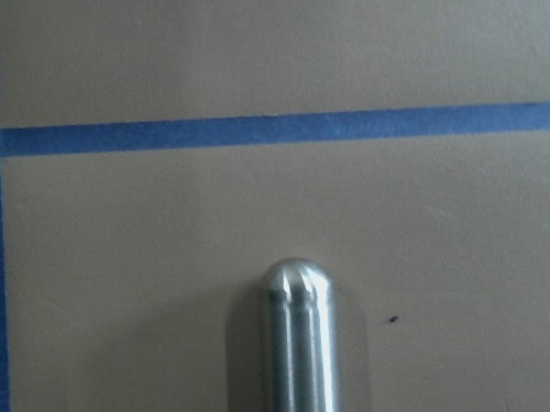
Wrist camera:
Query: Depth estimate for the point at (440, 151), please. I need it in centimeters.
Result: It's 17.7 centimeters away.
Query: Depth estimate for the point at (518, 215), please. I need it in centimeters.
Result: It's 17.8 centimeters away.
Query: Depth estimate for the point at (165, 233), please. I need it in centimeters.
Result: It's 17.2 centimeters away.
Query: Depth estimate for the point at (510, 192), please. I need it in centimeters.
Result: It's 17.8 centimeters away.
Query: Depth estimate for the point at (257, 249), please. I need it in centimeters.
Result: It's 17.4 centimeters away.
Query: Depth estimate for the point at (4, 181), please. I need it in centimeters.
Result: It's 17.0 centimeters away.
